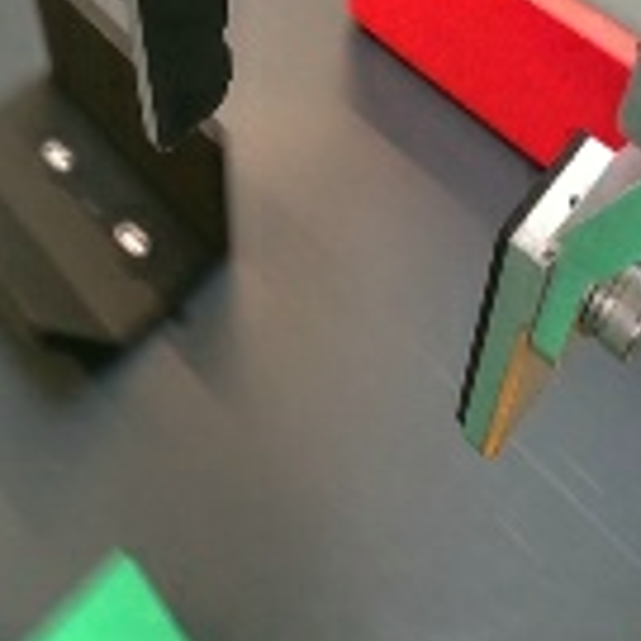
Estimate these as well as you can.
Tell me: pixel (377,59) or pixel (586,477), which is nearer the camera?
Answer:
pixel (586,477)
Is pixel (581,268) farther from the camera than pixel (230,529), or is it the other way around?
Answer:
pixel (230,529)
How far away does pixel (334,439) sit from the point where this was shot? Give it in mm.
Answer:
264 mm
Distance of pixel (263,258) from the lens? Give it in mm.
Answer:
303 mm
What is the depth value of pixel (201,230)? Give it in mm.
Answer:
298 mm
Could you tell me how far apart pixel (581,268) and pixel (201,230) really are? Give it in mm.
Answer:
205 mm
